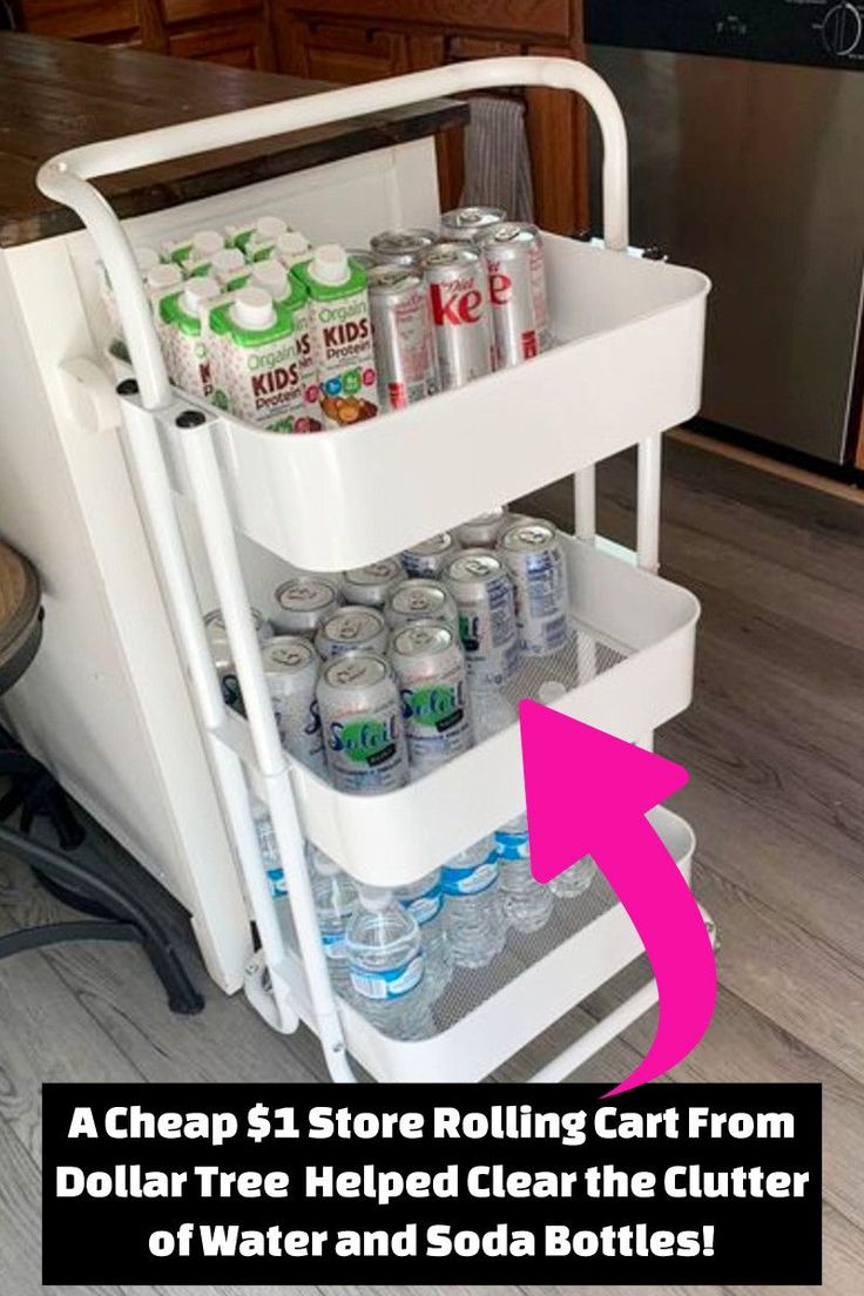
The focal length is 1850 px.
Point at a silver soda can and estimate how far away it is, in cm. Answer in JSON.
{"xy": [432, 694], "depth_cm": 148.8}
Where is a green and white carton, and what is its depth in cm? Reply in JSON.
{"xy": [341, 336], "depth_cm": 135.7}
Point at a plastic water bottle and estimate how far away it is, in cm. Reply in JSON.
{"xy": [389, 967], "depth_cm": 157.5}
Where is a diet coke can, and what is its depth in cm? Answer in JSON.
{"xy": [512, 290], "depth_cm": 144.1}
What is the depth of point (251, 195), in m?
1.52
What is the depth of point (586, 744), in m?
1.52
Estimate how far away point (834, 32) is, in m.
2.28
